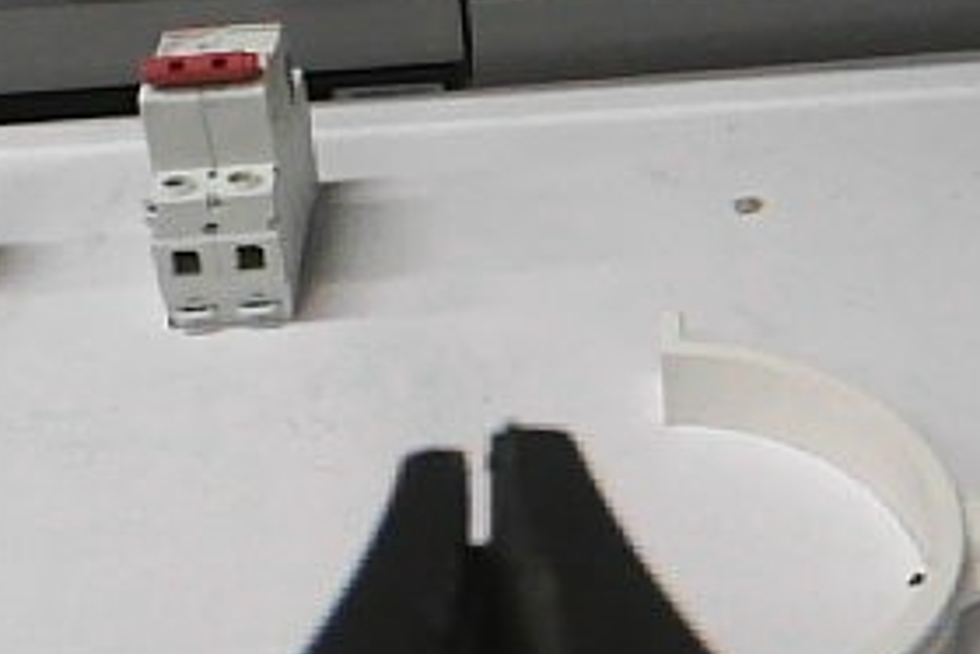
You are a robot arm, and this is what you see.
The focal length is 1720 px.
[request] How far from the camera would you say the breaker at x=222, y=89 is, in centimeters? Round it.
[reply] 46
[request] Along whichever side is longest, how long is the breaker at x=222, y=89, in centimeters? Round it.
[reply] 8
